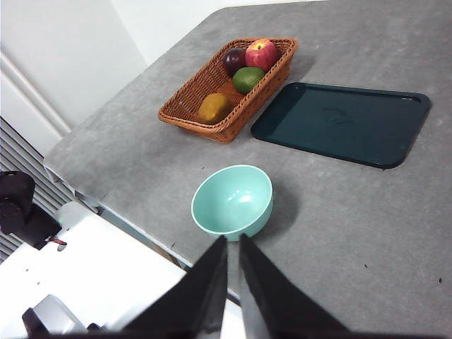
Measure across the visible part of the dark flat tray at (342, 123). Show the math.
True size ≈ 27.3 cm
Edge pixels: (258, 118), (418, 132)
Size in the image = √((418 - 258)² + (132 - 118)²) = 161 px
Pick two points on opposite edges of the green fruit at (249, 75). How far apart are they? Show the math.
True size ≈ 6.3 cm
Edge pixels: (235, 89), (258, 67)
Size in the image = √((258 - 235)² + (89 - 67)²) = 32 px
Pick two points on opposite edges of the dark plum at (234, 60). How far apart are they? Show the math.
True size ≈ 5.1 cm
Edge pixels: (224, 66), (244, 56)
Size in the image = √((244 - 224)² + (66 - 56)²) = 22 px
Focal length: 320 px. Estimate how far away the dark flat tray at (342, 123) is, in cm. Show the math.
Depth = focal length · true size / size in the image = 320 · 27.3 / 161 = 54.3 cm
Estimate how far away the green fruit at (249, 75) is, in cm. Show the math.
Depth = focal length · true size / size in the image = 320 · 6.3 / 32 = 63.0 cm
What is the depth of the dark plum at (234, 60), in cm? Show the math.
Depth = focal length · true size / size in the image = 320 · 5.1 / 22 = 74.2 cm
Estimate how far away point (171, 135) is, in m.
0.696
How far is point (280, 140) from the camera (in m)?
0.560
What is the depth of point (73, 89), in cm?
148.7
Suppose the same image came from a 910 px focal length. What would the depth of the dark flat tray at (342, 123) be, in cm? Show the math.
Depth = focal length · true size / size in the image = 910 · 27.3 / 161 = 154.3 cm
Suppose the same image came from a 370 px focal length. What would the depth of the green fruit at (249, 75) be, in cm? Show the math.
Depth = focal length · true size / size in the image = 370 · 6.3 / 32 = 72.8 cm
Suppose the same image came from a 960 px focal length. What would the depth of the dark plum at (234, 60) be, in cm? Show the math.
Depth = focal length · true size / size in the image = 960 · 5.1 / 22 = 222.5 cm
